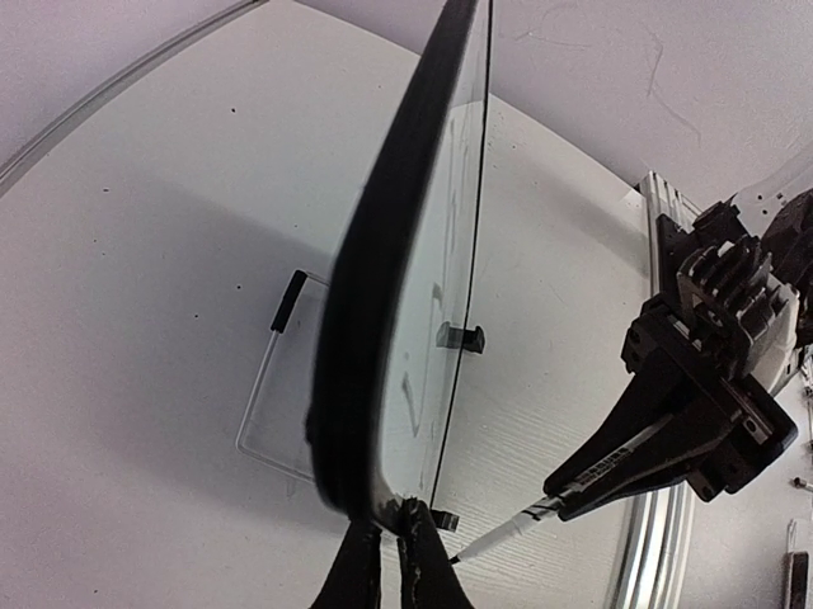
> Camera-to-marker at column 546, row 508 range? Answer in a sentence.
The z-distance from the camera to the marker at column 546, row 508 is 6.5 inches.
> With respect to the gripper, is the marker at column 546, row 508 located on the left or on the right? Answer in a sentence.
To grasp the marker at column 546, row 508, the jaws have to slide right.
